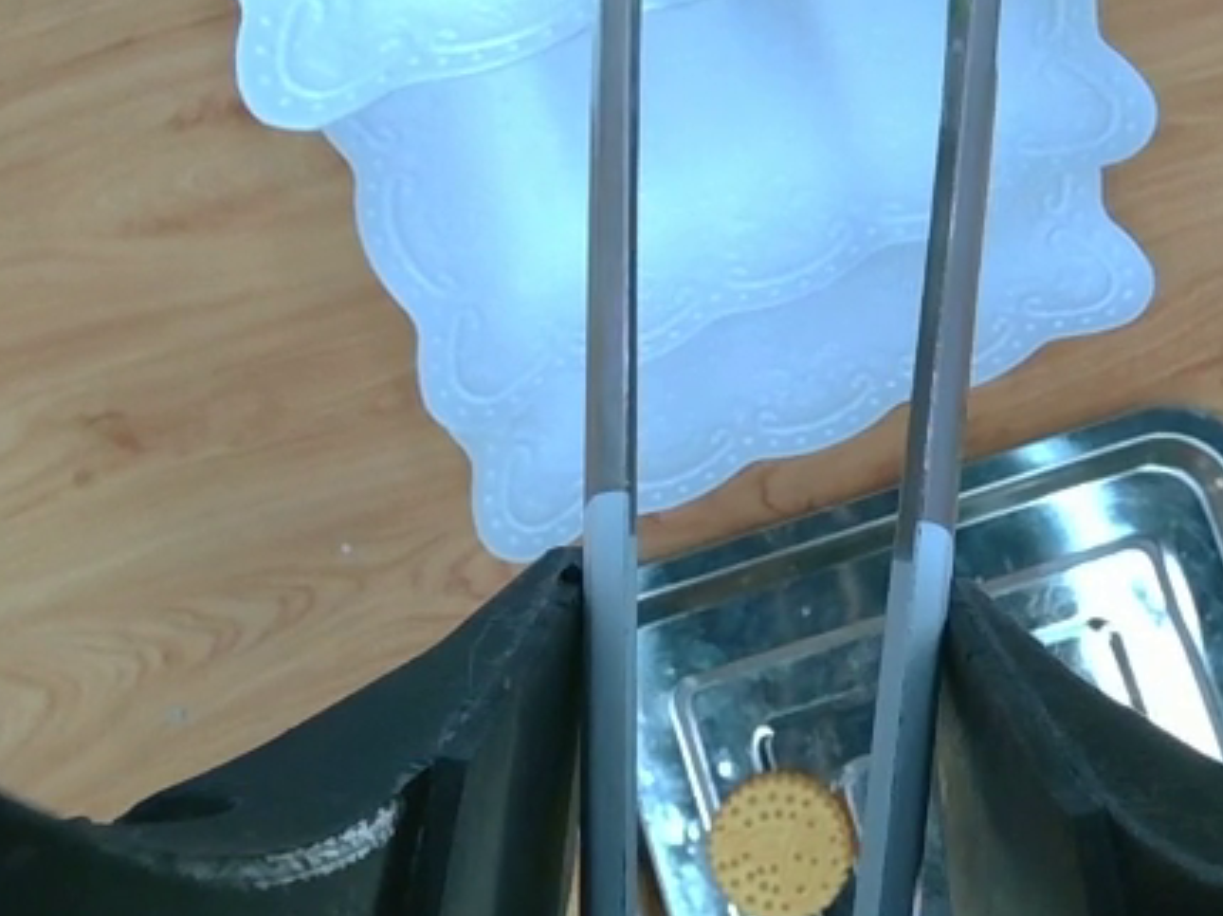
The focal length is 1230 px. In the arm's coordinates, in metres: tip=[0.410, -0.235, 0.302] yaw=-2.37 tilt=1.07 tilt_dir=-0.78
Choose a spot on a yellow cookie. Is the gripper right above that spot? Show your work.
Yellow cookie: pixel (780, 829)
Spot straight below the gripper: (807, 661)
Gap right in the picture ≈ -0.008 m
Gap up in the picture ≈ -0.055 m
Picture right, in the arm's axes = (cos(yaw), sin(yaw)) = (cos(-2.37), sin(-2.37)) = (-0.717, -0.697)
Picture up, in the arm's axes = (-sin(yaw), cos(yaw)) = (0.697, -0.717)
Move = gap right * picture right + gap up * picture up = -0.008 * (-0.717, -0.697) + (-0.055) * (0.697, -0.717) = (-0.033, 0.045) m
Goal = tip + move = (0.410, -0.235) + (-0.033, 0.045) = (0.377, -0.190) m
Distance to move = sqrt((-0.033)^2 + 0.045^2) = 0.056 m
Lined up (within 0.02 m)? 0.056 >= 0.02, so no
